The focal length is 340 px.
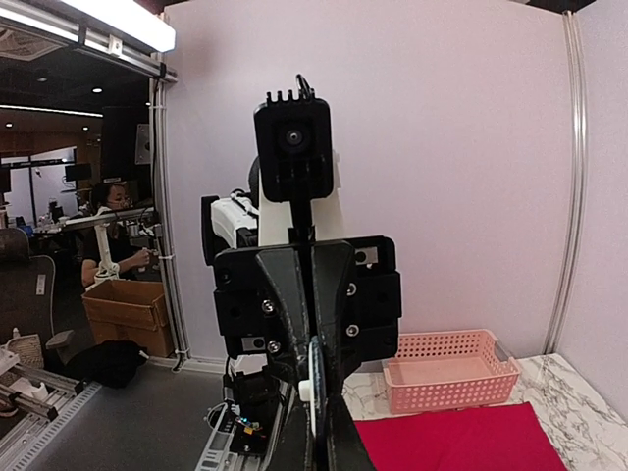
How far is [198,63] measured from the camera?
675 mm

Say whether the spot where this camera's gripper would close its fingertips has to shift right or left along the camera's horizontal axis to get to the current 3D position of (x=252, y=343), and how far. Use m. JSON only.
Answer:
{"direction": "left", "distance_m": 0.037}

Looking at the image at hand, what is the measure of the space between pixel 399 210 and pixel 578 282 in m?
0.521

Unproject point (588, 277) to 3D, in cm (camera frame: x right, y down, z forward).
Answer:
(67.2, 10.6, 63.2)

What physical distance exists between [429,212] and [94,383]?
3.035 ft

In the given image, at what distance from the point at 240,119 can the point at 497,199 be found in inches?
24.22

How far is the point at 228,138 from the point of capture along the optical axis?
710 mm

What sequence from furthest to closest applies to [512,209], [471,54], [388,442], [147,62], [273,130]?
[512,209] > [471,54] > [147,62] > [273,130] > [388,442]

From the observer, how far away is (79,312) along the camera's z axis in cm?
229.7

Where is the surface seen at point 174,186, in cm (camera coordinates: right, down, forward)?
(-33.4, -11.2, 74.1)

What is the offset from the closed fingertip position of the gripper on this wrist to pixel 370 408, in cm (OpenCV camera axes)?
(11.2, 30.8, 53.0)

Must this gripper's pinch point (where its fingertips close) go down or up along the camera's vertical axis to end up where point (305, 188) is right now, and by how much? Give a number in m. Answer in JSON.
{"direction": "up", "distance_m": 0.074}

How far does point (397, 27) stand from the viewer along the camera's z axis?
63.3 centimetres

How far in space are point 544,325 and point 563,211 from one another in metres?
0.319

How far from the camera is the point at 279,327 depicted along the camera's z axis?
0.520 ft

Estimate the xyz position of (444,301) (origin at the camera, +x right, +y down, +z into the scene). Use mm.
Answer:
(315, 164, 764)

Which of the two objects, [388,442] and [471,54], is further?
[471,54]

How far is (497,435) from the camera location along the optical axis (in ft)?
1.618

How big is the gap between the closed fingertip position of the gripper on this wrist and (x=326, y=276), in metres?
0.057

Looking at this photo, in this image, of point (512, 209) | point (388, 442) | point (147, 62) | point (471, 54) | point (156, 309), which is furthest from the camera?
point (156, 309)

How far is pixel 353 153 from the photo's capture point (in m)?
0.706

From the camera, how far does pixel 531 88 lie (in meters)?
0.635

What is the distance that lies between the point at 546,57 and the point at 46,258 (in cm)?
199.0

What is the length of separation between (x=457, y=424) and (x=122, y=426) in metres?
0.686

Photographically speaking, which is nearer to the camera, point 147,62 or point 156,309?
point 147,62

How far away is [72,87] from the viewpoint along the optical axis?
3626mm

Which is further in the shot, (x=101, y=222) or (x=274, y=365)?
(x=101, y=222)
